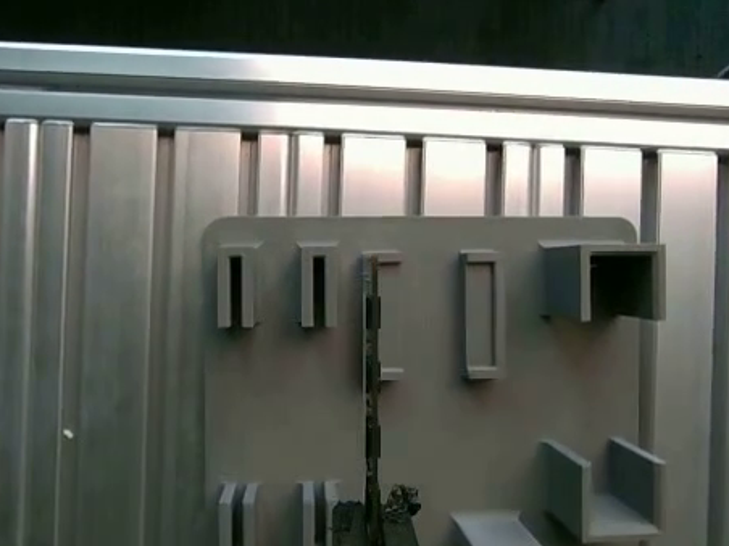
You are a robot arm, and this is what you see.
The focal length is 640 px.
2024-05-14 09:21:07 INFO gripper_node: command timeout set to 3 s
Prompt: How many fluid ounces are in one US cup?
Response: 8 fluid ounces

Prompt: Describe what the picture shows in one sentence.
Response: A grey board with raised rectangular slots and open holders sits on a ribbed metal surface, with a thin dark upright piece in front of it near the bottom centre.

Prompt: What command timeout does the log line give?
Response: The command timeout is 3 s.

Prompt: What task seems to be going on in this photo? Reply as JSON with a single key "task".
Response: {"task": "positioning a gripper over a board fitted with raised slots and holders"}

Prompt: Depth estimate for the grey slotted holder plate at 428,414, please.
Response: 31 cm.

